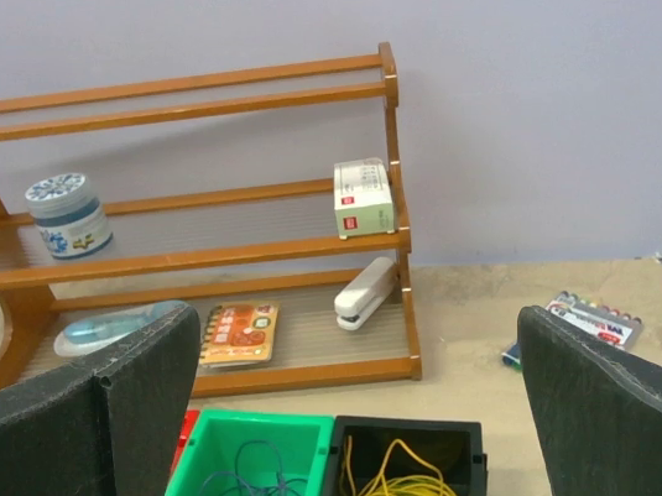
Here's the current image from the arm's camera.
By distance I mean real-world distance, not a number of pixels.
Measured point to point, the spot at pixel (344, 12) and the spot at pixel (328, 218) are 21.8 centimetres apart.
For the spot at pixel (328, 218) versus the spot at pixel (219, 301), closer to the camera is the spot at pixel (328, 218).
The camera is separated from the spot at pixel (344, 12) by 57.4 centimetres.
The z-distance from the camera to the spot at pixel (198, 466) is 43.8 centimetres.
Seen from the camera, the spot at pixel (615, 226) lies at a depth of 67.3 centimetres.
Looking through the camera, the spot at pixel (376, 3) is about 56.4 centimetres away.
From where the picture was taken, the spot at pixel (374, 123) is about 62.5 centimetres away.
